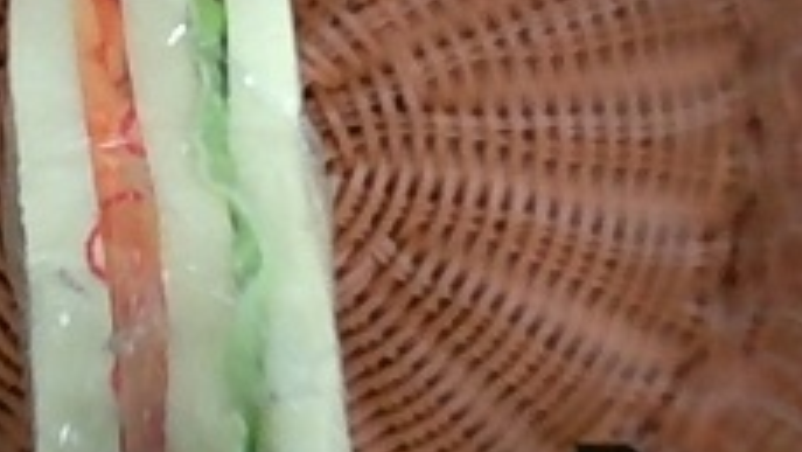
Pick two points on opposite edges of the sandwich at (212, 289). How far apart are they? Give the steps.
True size: about 4.8 cm
Edge pixels: (26, 301), (330, 282)
Size in pixels = sqrt((330 - 26)^2 + (301 - 282)^2) = 305 px
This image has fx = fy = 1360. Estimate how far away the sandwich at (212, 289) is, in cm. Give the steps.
Depth = focal length * true size / size in pixels = 1360 * 4.8 / 305 = 21.4 cm
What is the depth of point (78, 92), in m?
0.23
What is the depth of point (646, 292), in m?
0.29
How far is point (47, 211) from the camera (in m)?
0.22
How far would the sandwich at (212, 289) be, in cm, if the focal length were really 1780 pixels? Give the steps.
Depth = focal length * true size / size in pixels = 1780 * 4.8 / 305 = 28.0 cm
